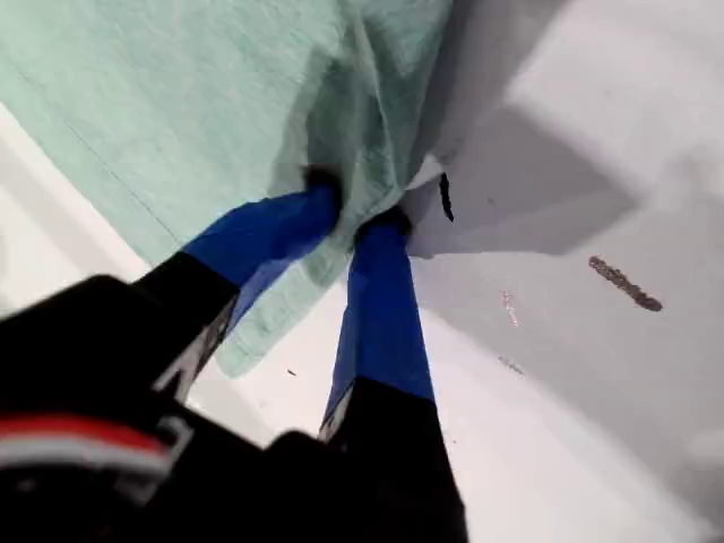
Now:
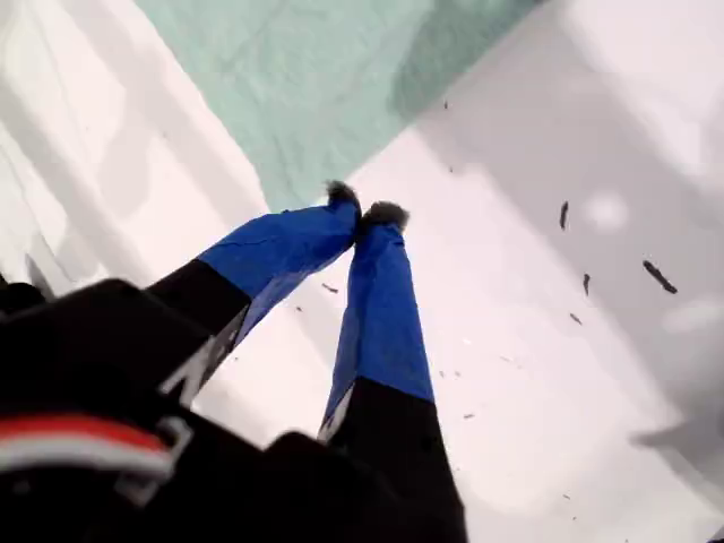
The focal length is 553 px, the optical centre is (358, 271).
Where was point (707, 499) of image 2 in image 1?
out of view
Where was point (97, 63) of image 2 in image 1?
out of view
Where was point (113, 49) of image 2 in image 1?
out of view
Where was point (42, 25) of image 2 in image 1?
out of view
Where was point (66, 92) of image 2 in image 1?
out of view
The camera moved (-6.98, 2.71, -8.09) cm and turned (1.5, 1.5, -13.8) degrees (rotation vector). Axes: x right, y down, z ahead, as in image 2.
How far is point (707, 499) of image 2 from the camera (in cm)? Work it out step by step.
Same point in image 1: out of view, so can't triangulate
Estimated depth: about 23.0 cm
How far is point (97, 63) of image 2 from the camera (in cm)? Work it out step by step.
Same point in image 1: out of view, so can't triangulate
Estimated depth: about 39.7 cm
